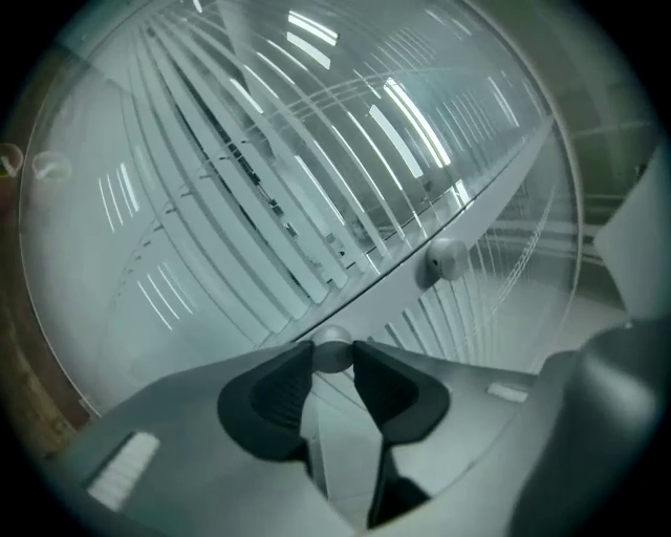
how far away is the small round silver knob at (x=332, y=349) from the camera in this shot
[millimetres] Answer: 96 mm.
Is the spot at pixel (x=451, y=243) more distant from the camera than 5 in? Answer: No.
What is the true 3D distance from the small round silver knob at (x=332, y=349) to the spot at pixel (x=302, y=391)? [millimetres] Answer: 32 mm.
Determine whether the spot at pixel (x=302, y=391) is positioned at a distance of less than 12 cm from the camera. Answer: Yes.
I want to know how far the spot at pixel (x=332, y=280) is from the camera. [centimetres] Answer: 12.8 cm.
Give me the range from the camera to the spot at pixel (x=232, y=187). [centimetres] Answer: 10.6 cm.
